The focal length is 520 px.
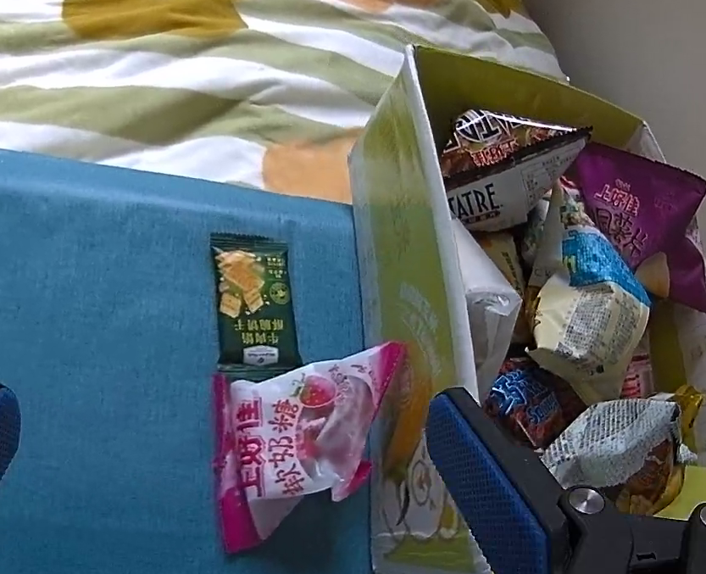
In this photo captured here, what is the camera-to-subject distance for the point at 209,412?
30.0 centimetres

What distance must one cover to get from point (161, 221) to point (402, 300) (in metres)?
0.168

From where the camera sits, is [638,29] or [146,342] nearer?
[146,342]

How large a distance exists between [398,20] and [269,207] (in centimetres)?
66.0

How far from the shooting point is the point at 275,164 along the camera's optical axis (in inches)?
23.97

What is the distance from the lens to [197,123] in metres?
0.589

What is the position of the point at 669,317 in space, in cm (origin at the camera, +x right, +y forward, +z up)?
(27.3, 38.5, -3.0)

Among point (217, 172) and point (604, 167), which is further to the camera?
point (217, 172)

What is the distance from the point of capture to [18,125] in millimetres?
485

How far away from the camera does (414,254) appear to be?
0.967 feet

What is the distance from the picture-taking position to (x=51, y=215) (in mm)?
300

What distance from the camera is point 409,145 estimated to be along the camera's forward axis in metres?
0.308

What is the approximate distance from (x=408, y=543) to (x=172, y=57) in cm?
61.3

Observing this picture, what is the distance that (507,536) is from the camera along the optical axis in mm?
87

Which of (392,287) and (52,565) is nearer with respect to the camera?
(52,565)

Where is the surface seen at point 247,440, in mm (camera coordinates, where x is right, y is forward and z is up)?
(-56, 280, -86)

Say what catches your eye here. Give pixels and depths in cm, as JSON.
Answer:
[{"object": "pink candy packet", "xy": [298, 444], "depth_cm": 27.7}, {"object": "blue cloth", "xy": [99, 406], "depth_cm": 27.1}, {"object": "dark green cracker packet", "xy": [256, 304], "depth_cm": 33.3}, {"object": "snack box", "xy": [404, 253], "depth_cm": 30.7}]
